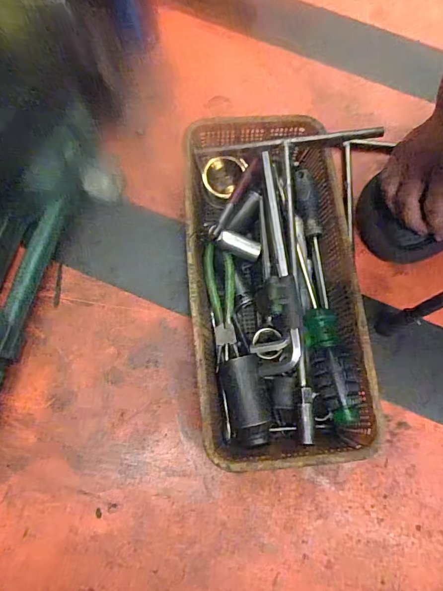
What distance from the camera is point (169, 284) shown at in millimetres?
445

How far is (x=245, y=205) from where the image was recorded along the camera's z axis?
1.438 ft

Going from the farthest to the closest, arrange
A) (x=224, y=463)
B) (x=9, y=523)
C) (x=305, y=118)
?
(x=305, y=118) → (x=9, y=523) → (x=224, y=463)

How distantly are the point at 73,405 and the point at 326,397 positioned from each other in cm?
24.6

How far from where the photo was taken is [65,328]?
0.420 meters

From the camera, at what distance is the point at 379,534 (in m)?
0.373

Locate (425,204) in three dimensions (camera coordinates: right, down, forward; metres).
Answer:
(0.205, -0.092, 0.400)

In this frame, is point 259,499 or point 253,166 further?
point 253,166

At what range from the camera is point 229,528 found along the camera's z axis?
370mm

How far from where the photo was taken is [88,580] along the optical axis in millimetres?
352

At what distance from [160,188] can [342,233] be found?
0.223m

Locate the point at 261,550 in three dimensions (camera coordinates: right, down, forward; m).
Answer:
(0.037, 0.234, 0.366)

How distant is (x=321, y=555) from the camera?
366mm

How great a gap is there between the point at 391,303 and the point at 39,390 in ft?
1.257

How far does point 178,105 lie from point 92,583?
524 mm

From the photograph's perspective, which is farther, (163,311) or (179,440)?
(163,311)

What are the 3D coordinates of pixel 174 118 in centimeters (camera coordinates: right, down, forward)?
(-6.0, -22.5, 50.5)

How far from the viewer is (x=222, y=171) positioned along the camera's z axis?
45.3 centimetres

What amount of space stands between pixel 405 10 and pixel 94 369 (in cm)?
67.5

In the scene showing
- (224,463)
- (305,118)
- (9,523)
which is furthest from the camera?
(305,118)

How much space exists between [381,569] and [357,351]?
0.662 ft

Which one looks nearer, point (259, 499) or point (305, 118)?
point (259, 499)

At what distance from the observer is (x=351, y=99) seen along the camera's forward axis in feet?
1.742
